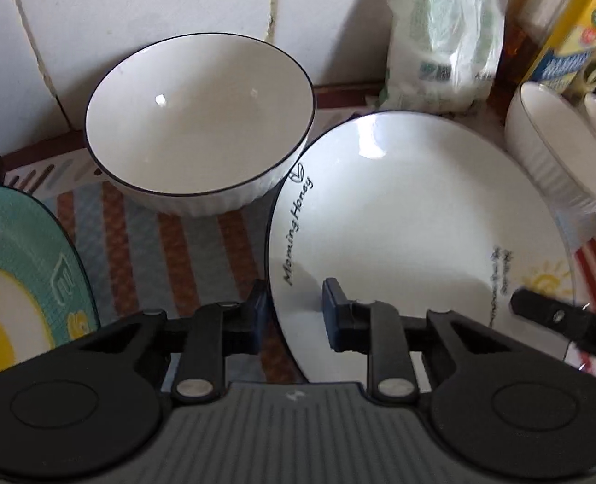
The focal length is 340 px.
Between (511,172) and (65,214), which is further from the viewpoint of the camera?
(511,172)

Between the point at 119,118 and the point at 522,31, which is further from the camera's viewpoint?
the point at 522,31

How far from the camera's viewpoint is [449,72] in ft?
0.679

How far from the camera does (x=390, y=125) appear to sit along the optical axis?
19.7 centimetres

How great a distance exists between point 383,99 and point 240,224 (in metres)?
0.143

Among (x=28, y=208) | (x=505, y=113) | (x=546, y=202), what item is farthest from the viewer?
(x=505, y=113)

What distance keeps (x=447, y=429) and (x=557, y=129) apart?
288 mm

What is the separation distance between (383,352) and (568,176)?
188mm

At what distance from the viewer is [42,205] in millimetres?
141

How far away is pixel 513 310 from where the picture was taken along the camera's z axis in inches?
6.91

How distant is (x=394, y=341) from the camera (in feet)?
0.265

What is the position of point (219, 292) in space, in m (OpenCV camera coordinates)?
(-0.040, 0.026, 0.172)

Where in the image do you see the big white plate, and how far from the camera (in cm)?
(418, 218), 20.2 cm

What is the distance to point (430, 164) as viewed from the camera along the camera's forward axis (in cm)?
20.8

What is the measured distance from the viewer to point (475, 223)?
205mm

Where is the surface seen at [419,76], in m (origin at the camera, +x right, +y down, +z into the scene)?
(0.085, -0.113, 0.207)

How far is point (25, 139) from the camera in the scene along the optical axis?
0.190 metres

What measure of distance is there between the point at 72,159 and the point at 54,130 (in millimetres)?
41
